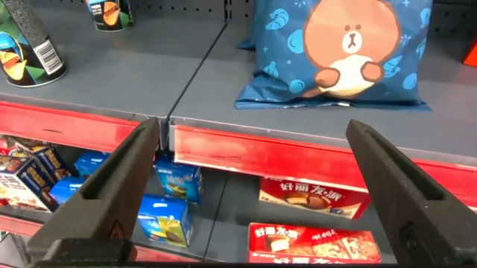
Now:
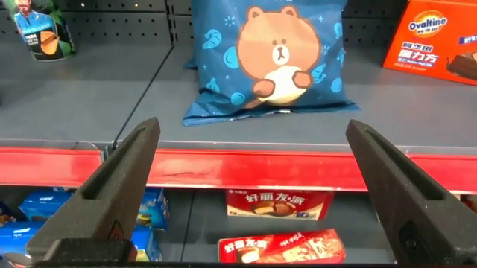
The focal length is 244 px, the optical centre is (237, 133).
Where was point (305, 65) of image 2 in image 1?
[378, 56]
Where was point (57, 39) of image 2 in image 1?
[118, 10]
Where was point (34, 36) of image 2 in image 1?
[99, 6]
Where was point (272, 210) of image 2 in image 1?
[305, 201]
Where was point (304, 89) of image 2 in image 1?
[372, 83]
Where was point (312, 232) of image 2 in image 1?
[346, 231]
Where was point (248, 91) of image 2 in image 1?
[309, 79]
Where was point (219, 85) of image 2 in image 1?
[279, 69]
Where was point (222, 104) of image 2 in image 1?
[278, 90]
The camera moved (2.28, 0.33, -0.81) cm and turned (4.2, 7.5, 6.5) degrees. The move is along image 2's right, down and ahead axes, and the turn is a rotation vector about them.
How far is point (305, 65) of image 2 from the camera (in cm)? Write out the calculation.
Match in image 1: (378, 56)
Lens distortion: small
With the camera's turn undone = (378, 56) rotated by (-4.2, -7.5, -6.5) degrees = (328, 67)
Parallax in x = 328 - 305 = 23 px
Pixels from centre = 328 - 237 = 91 px
Depth = (focal length * move right - pixels from centre * move ahead) / parallax = (244 * 2.28 - 91 * (-0.81)) / 23 = (556.32 - (-73.71)) / 23 = 630.03 / 23 = 27.4 cm
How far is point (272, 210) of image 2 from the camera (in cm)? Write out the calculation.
Match in image 1: (305, 201)
Lens distortion: small
With the camera's turn undone = (305, 201) rotated by (-4.2, -7.5, -6.5) degrees = (281, 212)
Parallax in x = 281 - 272 = 9 px, too small to triangulate
Estimated depth ≈ 62.6 cm
